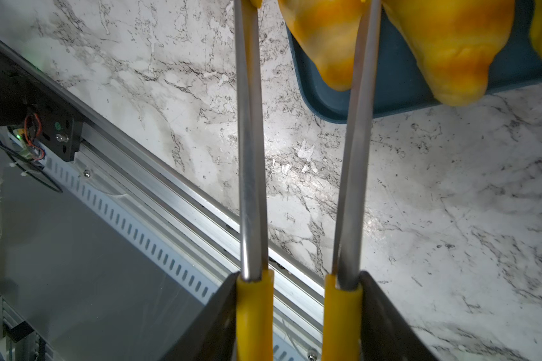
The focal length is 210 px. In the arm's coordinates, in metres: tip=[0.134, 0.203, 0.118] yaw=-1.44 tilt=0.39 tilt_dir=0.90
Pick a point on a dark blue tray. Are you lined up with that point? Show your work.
Dark blue tray: pixel (518, 69)
Going straight down, the gripper lands at: (333, 200)
Offset right in the image ~ 0.119 m
Offset up in the image ~ 0.100 m
Image right, in the arm's axes = (cos(yaw), sin(yaw)) = (cos(-1.44), sin(-1.44)) = (0.130, -0.991)
Image up, in the arm's axes = (-sin(yaw), cos(yaw)) = (0.991, 0.130)
Move = offset right * image right + offset up * image up = 0.119 * (0.130, -0.991) + 0.100 * (0.991, 0.130) = (0.115, -0.105) m
Target = tip + move = (0.134, 0.203) + (0.115, -0.105) = (0.249, 0.098) m
Length of the move = sqrt(0.115**2 + (-0.105)**2) = 0.156 m
Lined up (within 0.02 m)? 0.156 >= 0.02, so no
